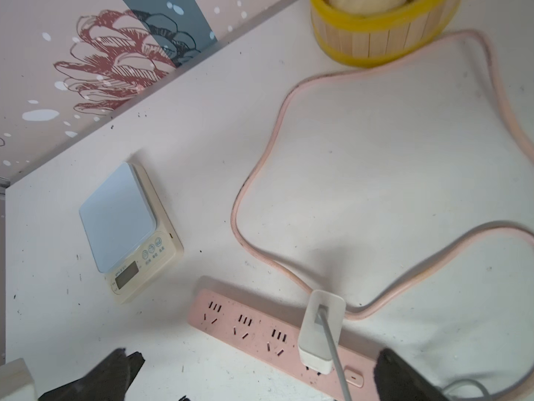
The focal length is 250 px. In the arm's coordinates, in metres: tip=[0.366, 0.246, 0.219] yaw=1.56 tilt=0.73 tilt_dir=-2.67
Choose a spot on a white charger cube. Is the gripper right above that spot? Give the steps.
White charger cube: pixel (314, 352)
Going straight down, the gripper lands at: (311, 308)
Error right in the picture: about 0.002 m
Error up in the picture: about -0.031 m
Picture right, in the arm's axes = (cos(yaw), sin(yaw)) = (cos(1.56), sin(1.56)) = (0.011, 1.000)
Picture up, in the arm's axes = (-sin(yaw), cos(yaw)) = (-1.000, 0.011)
Move = error right * picture right + error up * picture up = 0.002 * (0.011, 1.000) + (-0.031) * (-1.000, 0.011) = (0.031, 0.002) m
Target = tip + move = (0.366, 0.246) + (0.031, 0.002) = (0.397, 0.248) m
Distance to move = sqrt(0.031^2 + 0.002^2) = 0.031 m
Lined up (within 0.02 m)? 0.031 >= 0.02, so no
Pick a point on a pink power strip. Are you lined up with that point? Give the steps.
Pink power strip: pixel (233, 322)
Going straight down, the gripper lands at: (311, 308)
Error right in the picture: about -0.102 m
Error up in the picture: about -0.029 m
Picture right, in the arm's axes = (cos(yaw), sin(yaw)) = (cos(1.56), sin(1.56)) = (0.011, 1.000)
Picture up, in the arm's axes = (-sin(yaw), cos(yaw)) = (-1.000, 0.011)
Move = error right * picture right + error up * picture up = -0.102 * (0.011, 1.000) + (-0.029) * (-1.000, 0.011) = (0.028, -0.102) m
Target = tip + move = (0.366, 0.246) + (0.028, -0.102) = (0.394, 0.144) m
Distance to move = sqrt(0.028^2 + (-0.102)^2) = 0.106 m
Lined up (within 0.02 m)? 0.106 >= 0.02, so no
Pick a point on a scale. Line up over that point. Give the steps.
Scale: pixel (132, 236)
Going straight down, the gripper lands at: (311, 308)
Error right in the picture: about -0.264 m
Error up in the picture: about 0.073 m
Picture right, in the arm's axes = (cos(yaw), sin(yaw)) = (cos(1.56), sin(1.56)) = (0.011, 1.000)
Picture up, in the arm's axes = (-sin(yaw), cos(yaw)) = (-1.000, 0.011)
Move = error right * picture right + error up * picture up = -0.264 * (0.011, 1.000) + 0.073 * (-1.000, 0.011) = (-0.076, -0.263) m
Target = tip + move = (0.366, 0.246) + (-0.076, -0.263) = (0.290, -0.017) m
Distance to move = sqrt((-0.076)^2 + (-0.263)^2) = 0.274 m
Already lined up (within 0.02 m)? 0.274 >= 0.02, so no
